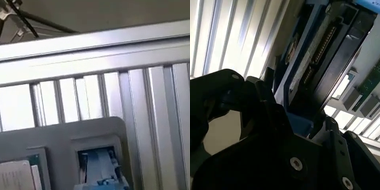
As the crow flies, the spot at pixel [159, 168] to the small square silver chip at pixel [11, 185] is 13.0 cm.
The image puts the small square silver chip at pixel [11, 185] at a depth of 22.8 cm.
The spot at pixel [117, 4] is at a depth of 105.8 cm.
From where the picture was taken, the spot at pixel [57, 89] is about 25.6 cm away.
The range from the camera to the spot at pixel [159, 168] is 25.5 cm.
The 3D distance between the spot at pixel [58, 4] and the spot at pixel [117, 4] comes to 20.7 cm.
The distance between the lens and the spot at pixel [58, 4] is 105.4 cm.
